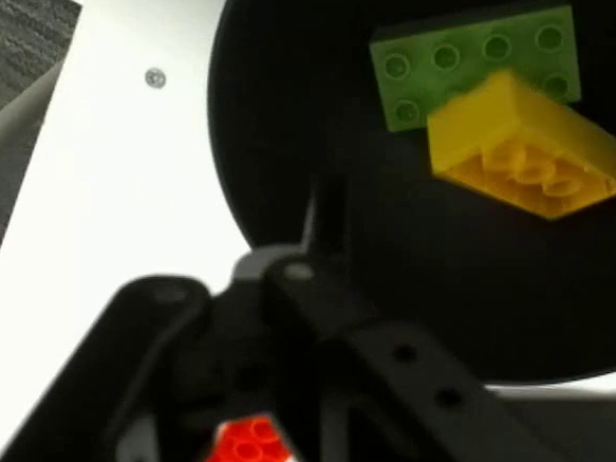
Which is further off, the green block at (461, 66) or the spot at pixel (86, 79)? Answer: spot at pixel (86, 79)
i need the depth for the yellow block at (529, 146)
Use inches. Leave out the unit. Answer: 8.9
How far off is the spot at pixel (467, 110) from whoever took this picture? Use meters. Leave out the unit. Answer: 0.235
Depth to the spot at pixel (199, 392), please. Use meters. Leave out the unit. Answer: 0.115
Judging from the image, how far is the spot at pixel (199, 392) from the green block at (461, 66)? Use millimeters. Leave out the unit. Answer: 161
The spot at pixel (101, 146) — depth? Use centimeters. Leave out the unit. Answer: 31.1
